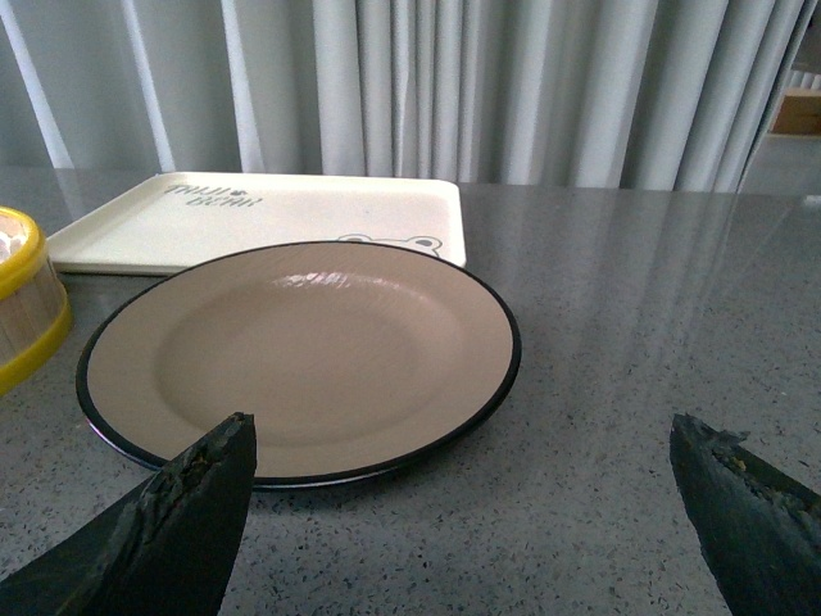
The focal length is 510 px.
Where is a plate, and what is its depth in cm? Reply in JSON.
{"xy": [366, 353], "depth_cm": 30.3}
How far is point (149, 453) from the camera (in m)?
0.196
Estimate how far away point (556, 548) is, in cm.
21.7
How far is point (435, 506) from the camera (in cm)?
23.5
